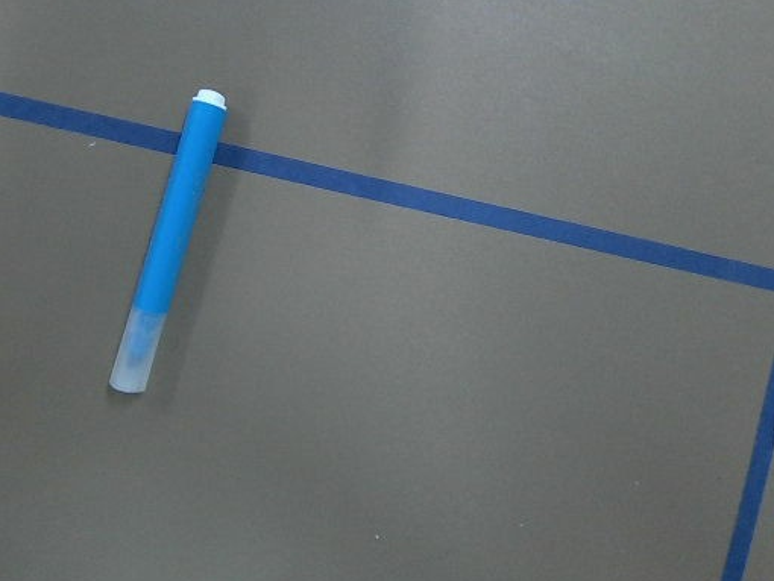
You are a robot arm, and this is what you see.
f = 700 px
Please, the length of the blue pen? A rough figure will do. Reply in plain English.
Along its longest axis, the blue pen measures 13 cm.
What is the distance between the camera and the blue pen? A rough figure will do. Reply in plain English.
The camera sees the blue pen at a depth of 30 cm.
